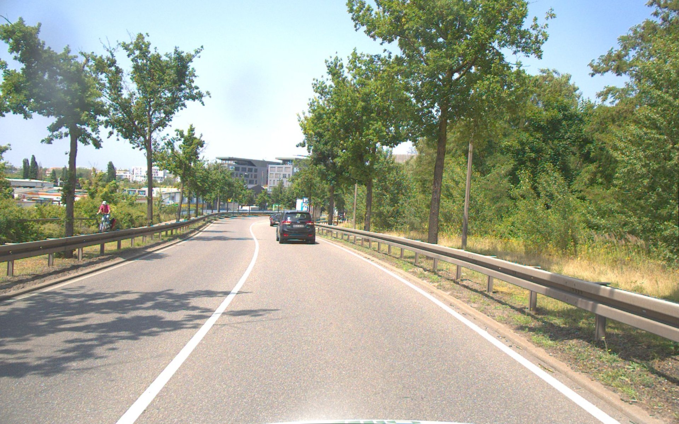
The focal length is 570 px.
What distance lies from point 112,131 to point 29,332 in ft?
73.1

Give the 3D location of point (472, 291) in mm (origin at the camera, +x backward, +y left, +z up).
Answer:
(-10815, -2408, -1493)

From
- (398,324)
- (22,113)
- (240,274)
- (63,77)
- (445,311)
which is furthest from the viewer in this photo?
(63,77)

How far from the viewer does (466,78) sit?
51.9ft

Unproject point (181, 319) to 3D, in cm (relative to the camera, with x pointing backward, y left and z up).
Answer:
(-811, 232, -150)

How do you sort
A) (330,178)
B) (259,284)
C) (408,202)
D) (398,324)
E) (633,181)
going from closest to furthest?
(398,324) < (259,284) < (633,181) < (330,178) < (408,202)

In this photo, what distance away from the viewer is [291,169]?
52321mm

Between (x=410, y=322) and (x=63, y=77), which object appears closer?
(x=410, y=322)

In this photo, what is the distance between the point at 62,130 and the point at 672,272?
1645 cm

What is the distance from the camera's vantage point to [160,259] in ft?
60.0

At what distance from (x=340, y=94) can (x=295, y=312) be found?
2150 cm

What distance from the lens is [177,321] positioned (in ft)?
26.1

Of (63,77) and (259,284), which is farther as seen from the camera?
(63,77)

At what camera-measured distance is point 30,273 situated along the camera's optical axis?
12466 millimetres

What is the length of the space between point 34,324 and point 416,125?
1219 centimetres

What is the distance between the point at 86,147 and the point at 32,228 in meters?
6.26

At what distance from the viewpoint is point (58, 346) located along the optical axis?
6511 millimetres

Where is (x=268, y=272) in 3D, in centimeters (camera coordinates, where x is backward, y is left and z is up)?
(-1446, 193, -154)

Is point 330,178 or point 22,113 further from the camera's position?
point 330,178

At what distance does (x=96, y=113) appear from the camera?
56.2 ft

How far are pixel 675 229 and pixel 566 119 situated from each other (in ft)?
82.9

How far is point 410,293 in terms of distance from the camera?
10797 millimetres

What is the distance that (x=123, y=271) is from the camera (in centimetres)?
1444
